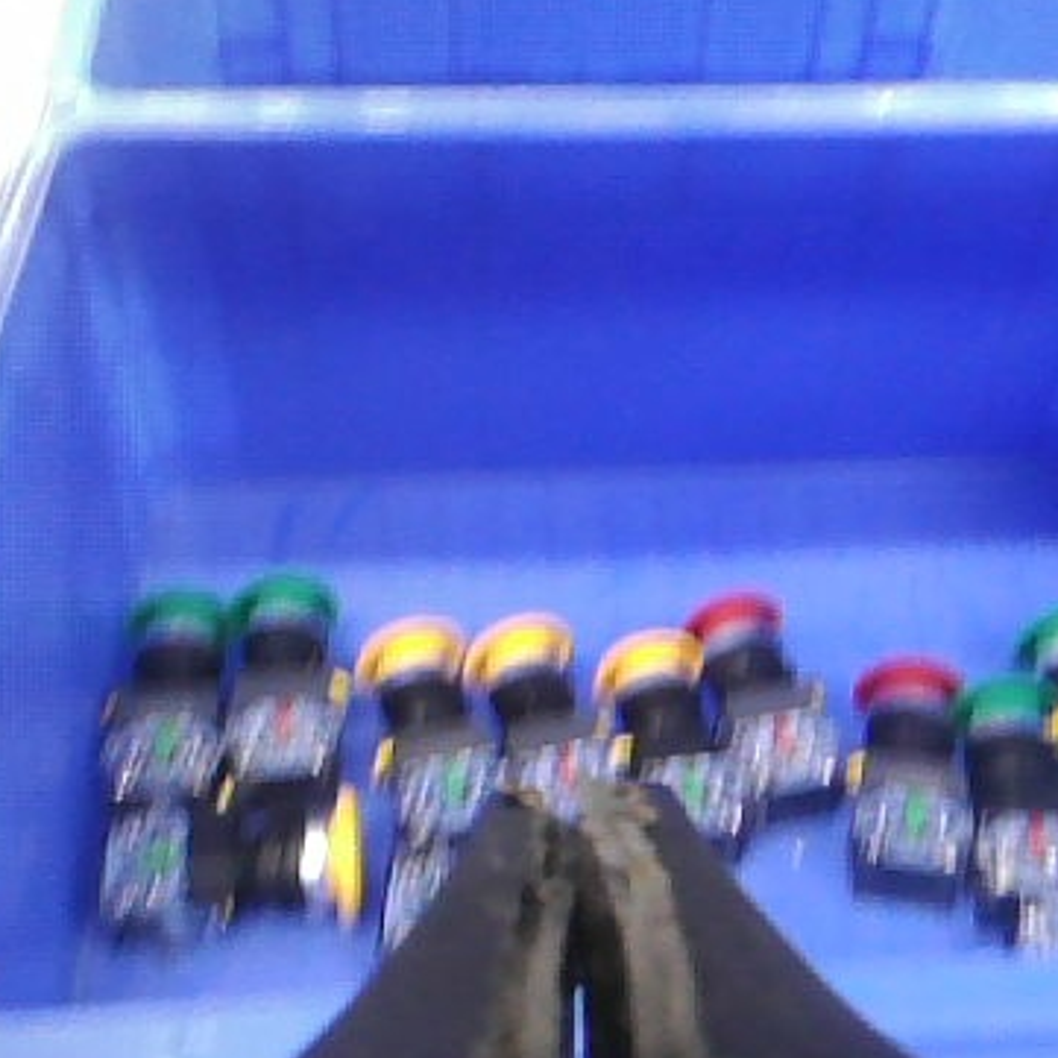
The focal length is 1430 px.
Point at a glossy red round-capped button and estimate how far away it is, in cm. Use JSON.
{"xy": [915, 672], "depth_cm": 48.7}
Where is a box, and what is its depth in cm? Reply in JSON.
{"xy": [189, 4], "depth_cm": 68.5}
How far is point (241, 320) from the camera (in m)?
0.516
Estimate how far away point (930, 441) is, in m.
0.589
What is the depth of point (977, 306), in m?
0.541
